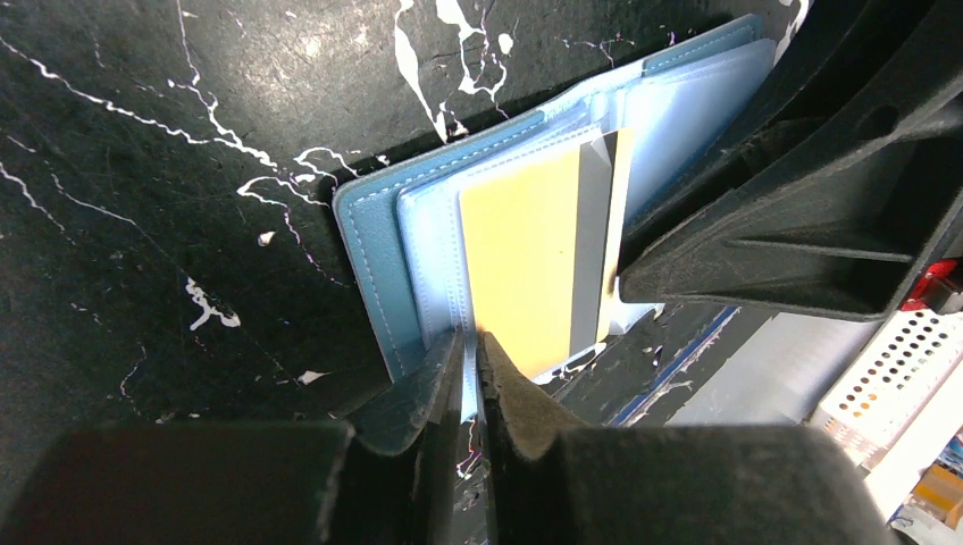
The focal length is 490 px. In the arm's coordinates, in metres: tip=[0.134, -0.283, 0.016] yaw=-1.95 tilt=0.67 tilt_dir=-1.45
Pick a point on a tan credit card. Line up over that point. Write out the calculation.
Tan credit card: pixel (543, 212)
Where the gripper would land: (464, 335)
Offset right in the picture ≈ 0.024 m
Offset up in the picture ≈ 0.037 m
Picture right, in the arm's axes = (cos(yaw), sin(yaw)) = (cos(-1.95), sin(-1.95)) = (-0.370, -0.929)
Picture up, in the arm's axes = (-sin(yaw), cos(yaw)) = (0.929, -0.370)
Move = offset right × picture right + offset up × picture up = 0.024 × (-0.370, -0.929) + 0.037 × (0.929, -0.370) = (0.025, -0.036) m
New position = tip + move = (0.134, -0.283) + (0.025, -0.036) = (0.159, -0.319) m
Length of the move = √(0.025² + (-0.036)²) = 0.044 m
Lined up before moving (within 0.02 m)? 0.044 ≥ 0.02, so no
